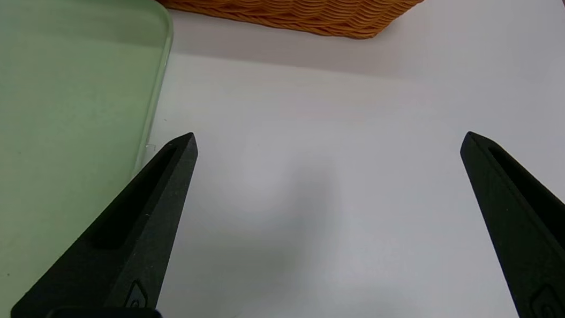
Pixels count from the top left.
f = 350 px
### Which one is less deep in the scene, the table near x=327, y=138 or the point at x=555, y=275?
the point at x=555, y=275

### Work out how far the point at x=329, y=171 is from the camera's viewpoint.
0.258m

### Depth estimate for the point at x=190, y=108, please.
0.270m

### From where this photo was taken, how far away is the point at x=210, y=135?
0.261m

